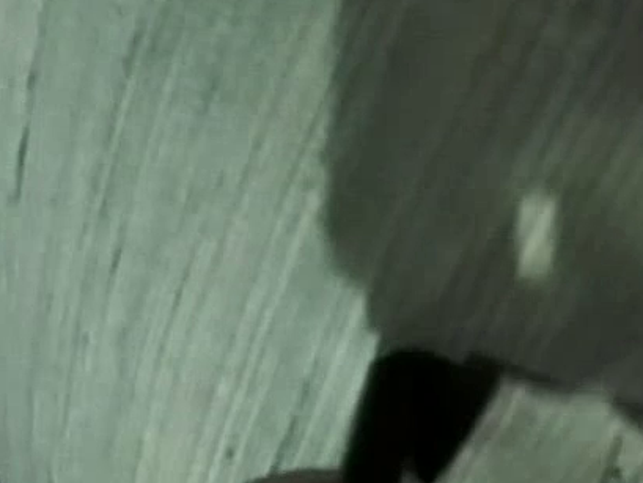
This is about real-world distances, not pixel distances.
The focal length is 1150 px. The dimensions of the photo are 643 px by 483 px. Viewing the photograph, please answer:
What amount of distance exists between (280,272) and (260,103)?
0.93 inches

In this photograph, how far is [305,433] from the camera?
0.168m

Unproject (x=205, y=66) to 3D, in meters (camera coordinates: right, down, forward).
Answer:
(-0.015, -0.024, 0.161)

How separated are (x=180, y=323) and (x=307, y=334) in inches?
0.97

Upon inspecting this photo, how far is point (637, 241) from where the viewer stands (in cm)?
12.8

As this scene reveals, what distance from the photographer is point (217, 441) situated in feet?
0.593

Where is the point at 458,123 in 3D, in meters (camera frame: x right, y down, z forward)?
(0.017, -0.014, 0.139)

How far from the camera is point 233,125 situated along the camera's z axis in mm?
161

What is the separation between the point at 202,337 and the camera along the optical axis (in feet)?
0.579

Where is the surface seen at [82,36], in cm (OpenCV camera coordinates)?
(-3.3, -2.9, 17.4)

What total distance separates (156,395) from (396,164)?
0.064 meters

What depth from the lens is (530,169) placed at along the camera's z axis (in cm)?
13.4

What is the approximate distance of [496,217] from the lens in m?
0.139

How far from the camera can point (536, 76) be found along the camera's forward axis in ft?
0.428

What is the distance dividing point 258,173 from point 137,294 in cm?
3.5

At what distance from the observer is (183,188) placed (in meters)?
0.170
